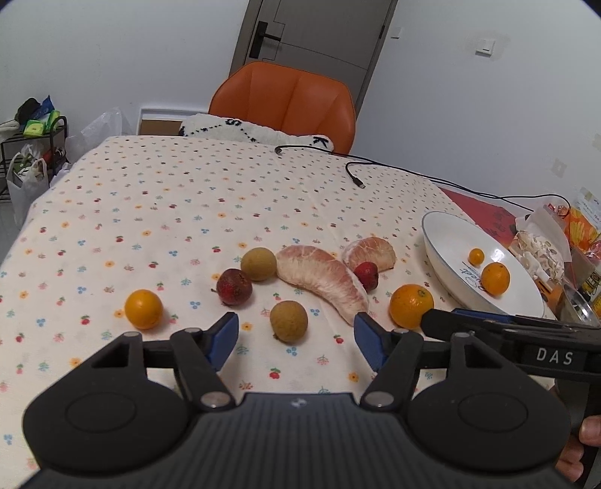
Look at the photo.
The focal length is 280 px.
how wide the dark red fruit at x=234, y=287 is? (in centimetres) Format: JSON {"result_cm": 2.5}
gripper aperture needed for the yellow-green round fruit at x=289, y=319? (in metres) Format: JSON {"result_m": 0.024}
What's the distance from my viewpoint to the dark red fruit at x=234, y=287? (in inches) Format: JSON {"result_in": 7.3}
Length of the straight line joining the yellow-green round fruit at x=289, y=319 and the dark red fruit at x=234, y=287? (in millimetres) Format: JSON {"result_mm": 43}
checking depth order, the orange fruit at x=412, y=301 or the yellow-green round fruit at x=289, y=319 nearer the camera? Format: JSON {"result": "yellow-green round fruit"}
